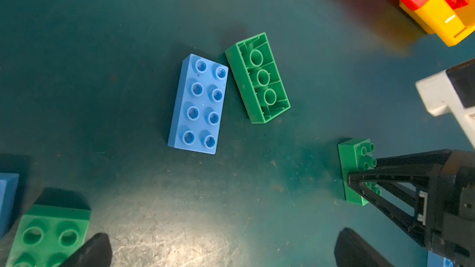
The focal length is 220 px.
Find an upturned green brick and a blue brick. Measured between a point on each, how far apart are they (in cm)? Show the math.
Upturned green brick: pixel (258, 77), depth ≈ 19.2 cm
Blue brick: pixel (198, 104), depth ≈ 16.1 cm
Difference across the image ≈ 5.4 cm
Depth difference = 19.2 - 16.1 = 3.1 cm
Distance = √(difference across the image² + depth difference²) = √(5.4² + 3.1²) = 6.2 cm
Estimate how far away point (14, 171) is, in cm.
12.8
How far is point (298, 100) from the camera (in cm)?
23.2
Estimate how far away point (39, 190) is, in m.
0.133
